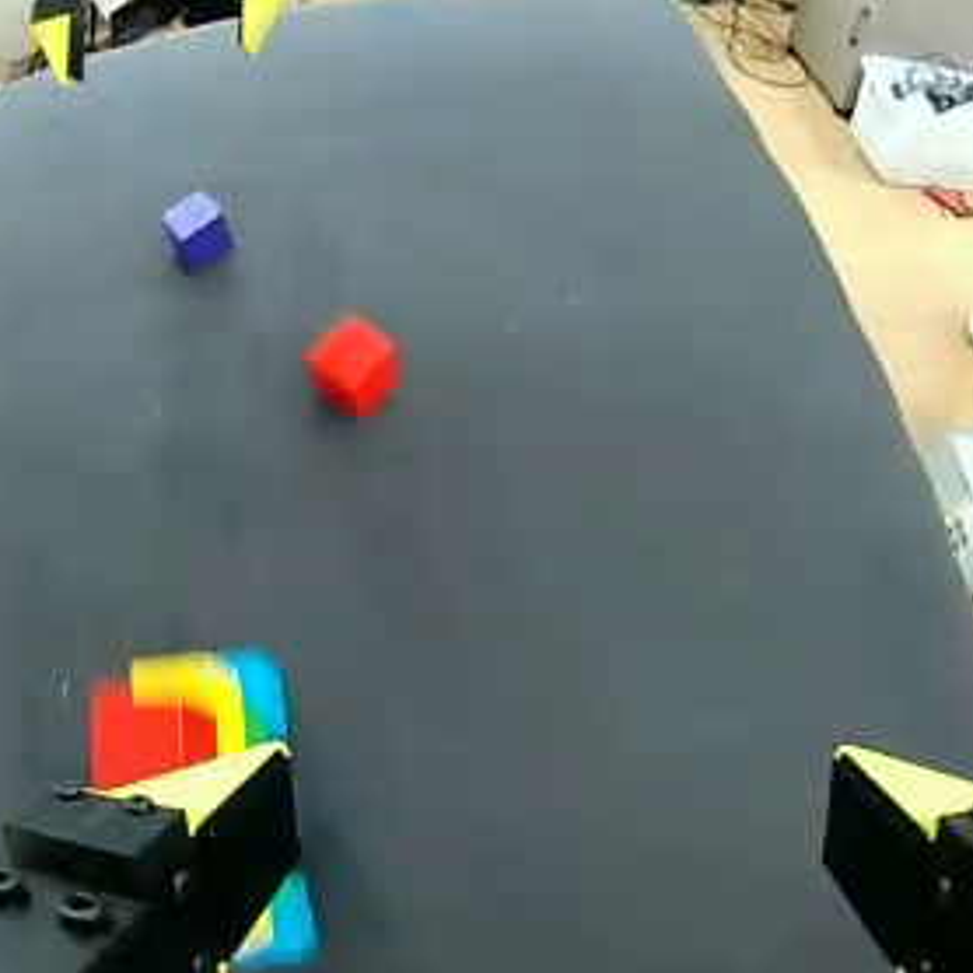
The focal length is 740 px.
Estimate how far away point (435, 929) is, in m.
0.258
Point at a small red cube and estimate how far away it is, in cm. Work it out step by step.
Position in the image: (358, 365)
Opposite edges: (326, 396), (388, 334)
Apparent span = √((388 - 326)² + (396 - 334)²) = 88 px
Real span ≈ 4.1 cm
Depth = focal length · real span / apparent span = 740 · 4.1 / 88 = 34.5 cm
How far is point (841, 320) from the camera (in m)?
0.406
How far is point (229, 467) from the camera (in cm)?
33.7
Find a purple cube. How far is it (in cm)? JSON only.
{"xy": [194, 225], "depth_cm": 36.5}
